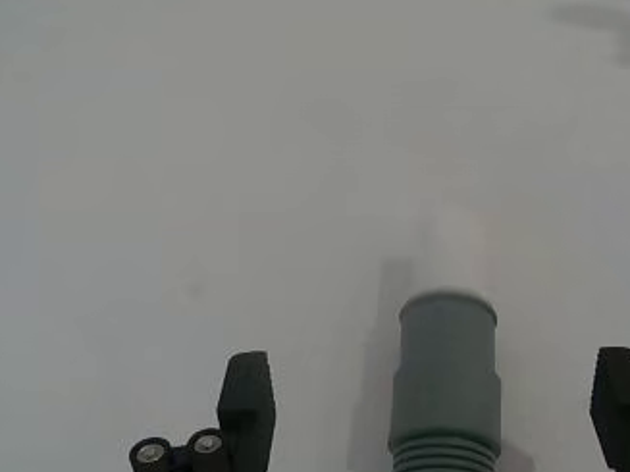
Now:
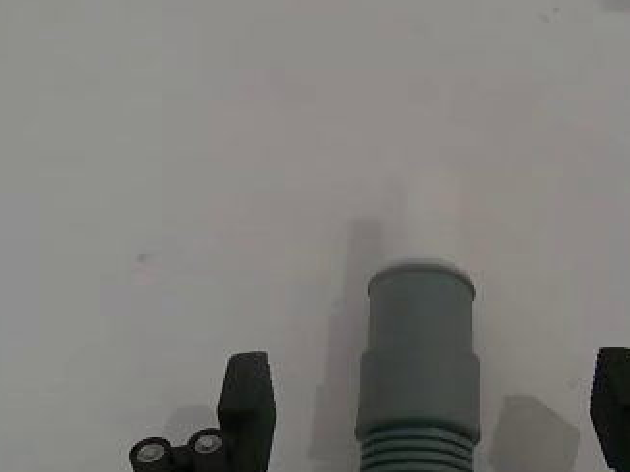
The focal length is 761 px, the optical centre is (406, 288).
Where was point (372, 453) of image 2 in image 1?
[401, 461]
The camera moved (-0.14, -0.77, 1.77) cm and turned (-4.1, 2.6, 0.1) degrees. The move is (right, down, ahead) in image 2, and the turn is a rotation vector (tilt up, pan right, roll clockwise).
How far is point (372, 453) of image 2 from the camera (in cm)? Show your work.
In image 1: (401, 461)
Lens distortion: small
With the camera's turn undone = (401, 461) rotated by (4.1, -2.6, -0.1) degrees = (367, 405)
Parallax in y = 405 − 453 = -48 px
Pixels from centre = 405 − 288 = 117 px
Depth = (focal length × move down − pixels from centre × move ahead) / parallax = (761 × (-0.77) − 117 × 1.77) / (-48) = (-585.97 − 207.09) / (-48) = -793.06 / (-48) = 16.5 cm
